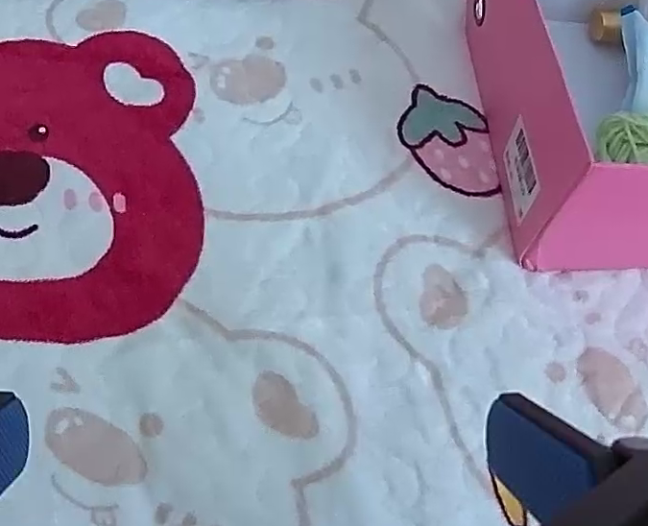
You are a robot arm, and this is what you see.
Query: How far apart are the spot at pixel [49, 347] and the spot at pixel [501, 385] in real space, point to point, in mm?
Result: That's roughly 239mm.
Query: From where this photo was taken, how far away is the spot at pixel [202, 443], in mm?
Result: 343mm from the camera.
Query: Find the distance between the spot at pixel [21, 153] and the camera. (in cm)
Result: It's about 40.0cm away.
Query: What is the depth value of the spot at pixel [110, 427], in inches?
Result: The camera is 13.4in from the spot at pixel [110, 427].
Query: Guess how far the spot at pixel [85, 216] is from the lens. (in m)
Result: It's roughly 0.391m from the lens.
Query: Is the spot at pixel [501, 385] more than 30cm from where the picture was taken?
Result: Yes
